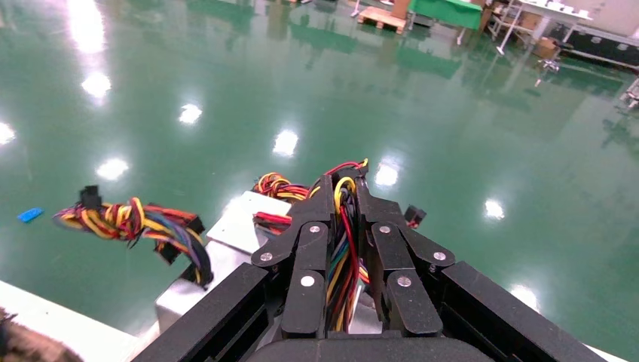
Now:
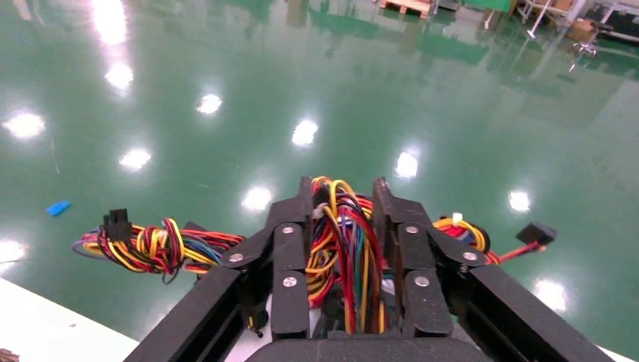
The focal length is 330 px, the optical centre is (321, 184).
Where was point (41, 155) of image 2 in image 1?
[13, 163]
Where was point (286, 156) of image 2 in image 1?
[265, 164]
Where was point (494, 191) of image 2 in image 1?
[469, 200]
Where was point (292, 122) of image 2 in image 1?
[271, 132]
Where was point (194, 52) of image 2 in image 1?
[173, 62]
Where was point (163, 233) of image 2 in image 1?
[128, 208]
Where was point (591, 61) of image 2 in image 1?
[554, 77]
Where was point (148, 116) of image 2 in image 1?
[125, 125]
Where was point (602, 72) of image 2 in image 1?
[566, 87]
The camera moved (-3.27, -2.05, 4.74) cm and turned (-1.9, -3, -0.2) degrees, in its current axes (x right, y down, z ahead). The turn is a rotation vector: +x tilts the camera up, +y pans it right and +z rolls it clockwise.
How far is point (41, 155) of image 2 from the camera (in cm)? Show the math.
In image 1: (13, 163)
Lens distortion: small
Corrected for the turn = (13, 163) rotated by (1.9, 3, 0.2) degrees = (43, 152)
Shift in y = 152 - 155 = -3 px, too small to triangulate
Depth ≈ 160.9 cm
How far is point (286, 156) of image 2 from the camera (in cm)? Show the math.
In image 1: (265, 164)
Lens distortion: small
Corrected for the turn = (265, 164) rotated by (1.9, 3, 0.2) degrees = (283, 153)
Shift in x = 283 - 286 = -3 px, too small to triangulate
Depth ≈ 200.1 cm
